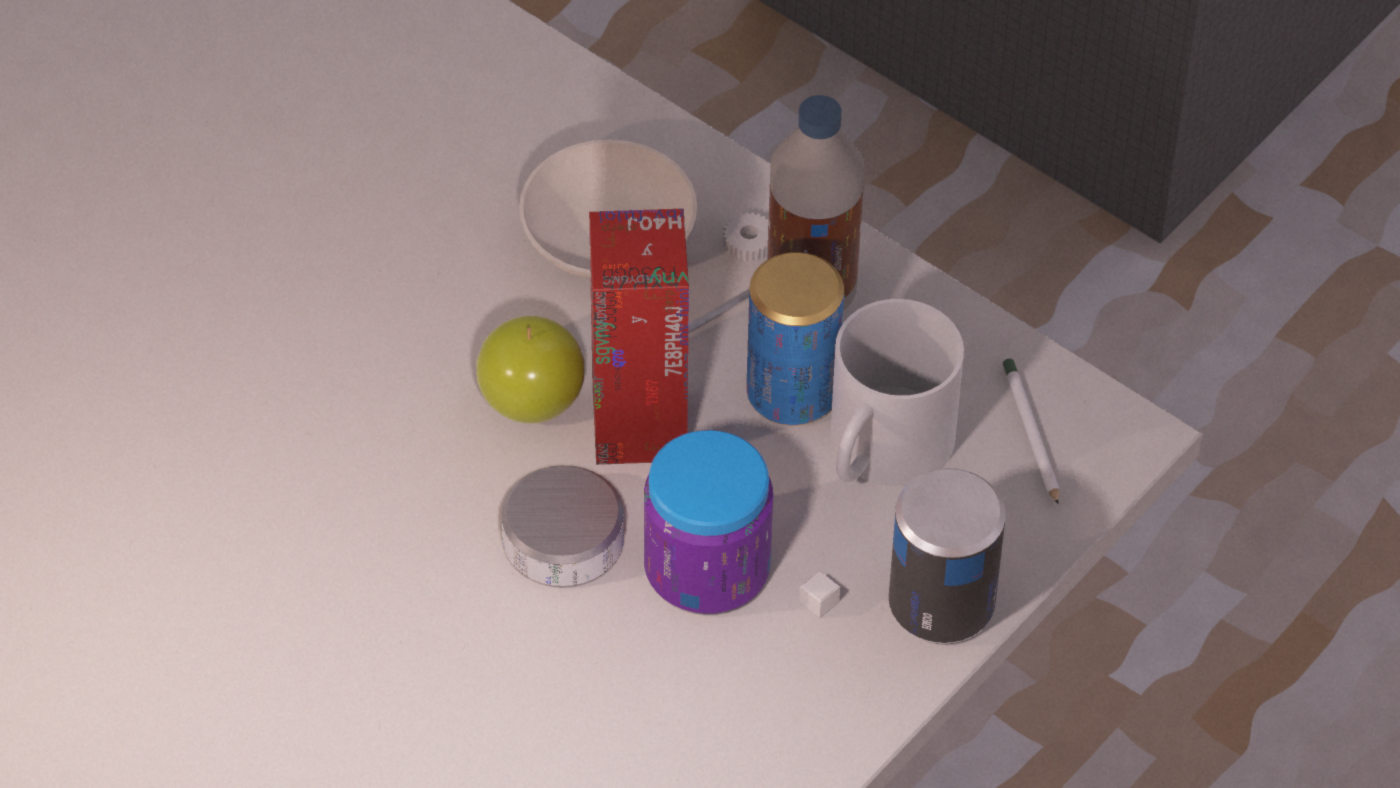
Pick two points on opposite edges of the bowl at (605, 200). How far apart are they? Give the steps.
Physical size ~ 12.6 cm
Edges: (526, 233), (682, 170)
Apparent size = sqrt((682 - 526)**2 + (233 - 170)**2) = 168 px
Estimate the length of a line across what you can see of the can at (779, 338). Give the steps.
Physical size ~ 6.1 cm
Edges: (748, 337), (835, 340)
Apparent size = sqrt((835 - 748)**2 + (340 - 337)**2) = 87 px
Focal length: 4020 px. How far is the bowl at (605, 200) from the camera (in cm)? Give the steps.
Depth = focal length * physical size / apparent size = 4020 * 12.6 / 168 = 301.5 cm
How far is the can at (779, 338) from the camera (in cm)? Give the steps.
Depth = focal length * physical size / apparent size = 4020 * 6.1 / 87 = 281.9 cm
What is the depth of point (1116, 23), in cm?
381.3
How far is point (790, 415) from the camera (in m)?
2.862
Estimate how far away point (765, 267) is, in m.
2.809
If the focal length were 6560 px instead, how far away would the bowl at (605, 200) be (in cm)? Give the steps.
Depth = focal length * physical size / apparent size = 6560 * 12.6 / 168 = 492.0 cm
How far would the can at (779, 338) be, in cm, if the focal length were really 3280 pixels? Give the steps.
Depth = focal length * physical size / apparent size = 3280 * 6.1 / 87 = 230.0 cm
